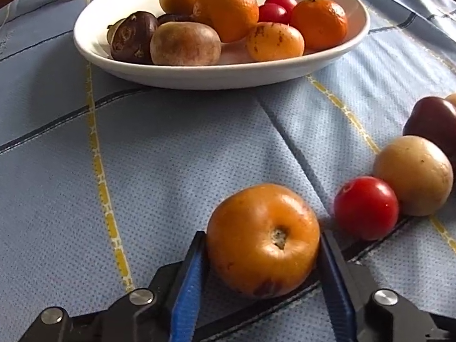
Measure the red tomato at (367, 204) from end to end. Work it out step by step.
Physical span ≈ 2.9 cm
Edges: (355, 238), (378, 178)
Span in the image = √((378 − 355)² + (238 − 178)²) = 64 px
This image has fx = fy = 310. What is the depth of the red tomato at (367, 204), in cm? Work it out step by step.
Depth = focal length × physical span / span in the image = 310 × 2.9 / 64 = 14.0 cm
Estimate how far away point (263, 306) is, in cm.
11.9
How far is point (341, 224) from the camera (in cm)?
13.7
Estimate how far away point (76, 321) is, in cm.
6.9
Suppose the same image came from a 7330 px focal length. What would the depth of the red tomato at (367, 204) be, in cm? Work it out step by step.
Depth = focal length × physical span / span in the image = 7330 × 2.9 / 64 = 332.1 cm
